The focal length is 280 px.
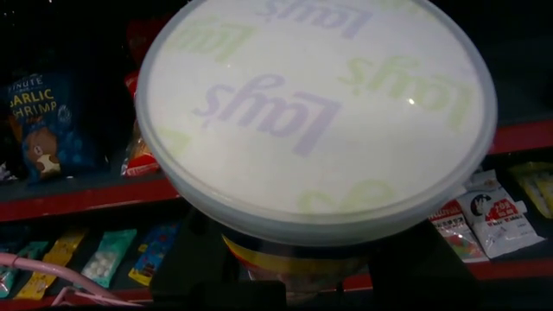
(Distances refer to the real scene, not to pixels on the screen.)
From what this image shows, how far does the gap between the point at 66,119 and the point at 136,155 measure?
7.84 inches

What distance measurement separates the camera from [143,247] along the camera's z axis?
2.956ft

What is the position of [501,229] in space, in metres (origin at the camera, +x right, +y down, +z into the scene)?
(0.561, 0.168, 0.702)

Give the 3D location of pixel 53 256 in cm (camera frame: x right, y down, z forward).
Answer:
(-81.6, 34.1, 101.9)

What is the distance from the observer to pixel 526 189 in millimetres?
773

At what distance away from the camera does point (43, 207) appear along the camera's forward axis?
0.591 m

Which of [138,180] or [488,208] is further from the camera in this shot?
[488,208]

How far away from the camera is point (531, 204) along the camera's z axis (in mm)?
749

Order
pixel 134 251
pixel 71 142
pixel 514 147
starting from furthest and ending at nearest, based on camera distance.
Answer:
pixel 134 251, pixel 71 142, pixel 514 147

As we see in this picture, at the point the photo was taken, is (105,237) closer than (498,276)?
No

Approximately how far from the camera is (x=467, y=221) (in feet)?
2.394

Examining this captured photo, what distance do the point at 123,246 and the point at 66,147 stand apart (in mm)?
473

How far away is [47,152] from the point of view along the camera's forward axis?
0.591m

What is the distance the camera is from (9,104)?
0.603 m

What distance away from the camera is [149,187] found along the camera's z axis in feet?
1.745

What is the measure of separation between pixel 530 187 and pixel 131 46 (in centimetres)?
109.6

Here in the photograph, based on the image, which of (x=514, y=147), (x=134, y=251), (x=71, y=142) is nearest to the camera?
(x=514, y=147)

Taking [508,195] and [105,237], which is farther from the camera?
[105,237]

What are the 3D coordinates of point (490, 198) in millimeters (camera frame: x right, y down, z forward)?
(565, 95, 744)

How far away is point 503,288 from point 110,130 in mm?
1038

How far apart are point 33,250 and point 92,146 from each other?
76.2cm

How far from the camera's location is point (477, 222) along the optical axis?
0.720 m

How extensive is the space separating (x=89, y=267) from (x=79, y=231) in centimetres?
23.9
